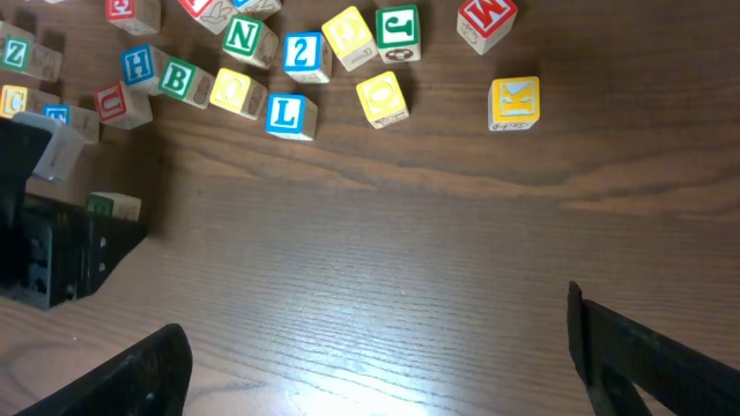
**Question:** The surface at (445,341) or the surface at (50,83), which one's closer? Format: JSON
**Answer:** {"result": "surface at (445,341)"}

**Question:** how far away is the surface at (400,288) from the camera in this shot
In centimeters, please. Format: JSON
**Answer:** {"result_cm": 29.9}

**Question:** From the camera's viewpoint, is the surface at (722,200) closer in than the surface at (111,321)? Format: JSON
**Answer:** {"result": true}

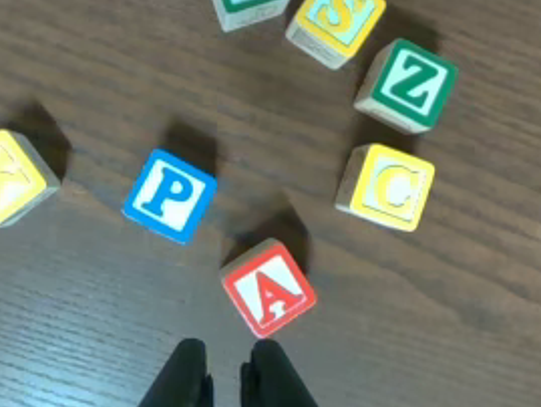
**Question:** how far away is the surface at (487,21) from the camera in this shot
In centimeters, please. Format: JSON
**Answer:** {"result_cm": 31.4}

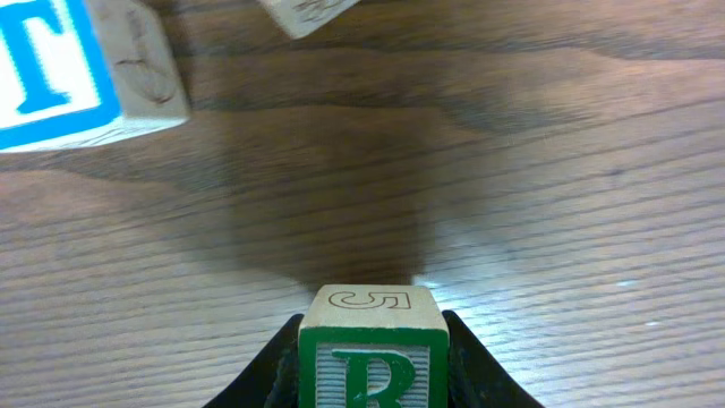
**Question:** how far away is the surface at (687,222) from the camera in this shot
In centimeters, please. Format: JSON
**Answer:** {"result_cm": 11.1}

